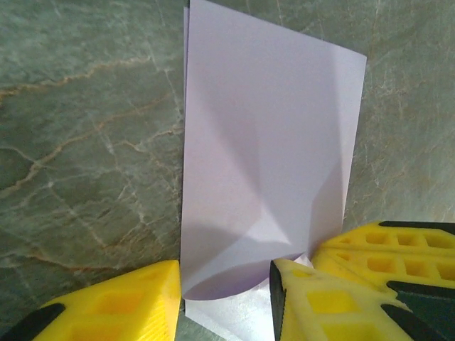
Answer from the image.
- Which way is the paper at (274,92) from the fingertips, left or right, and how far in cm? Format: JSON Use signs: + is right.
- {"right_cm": 1.7}
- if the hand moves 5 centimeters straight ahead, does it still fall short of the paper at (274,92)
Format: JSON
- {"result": false}
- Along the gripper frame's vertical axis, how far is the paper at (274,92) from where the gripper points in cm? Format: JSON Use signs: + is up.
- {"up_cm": 5.3}
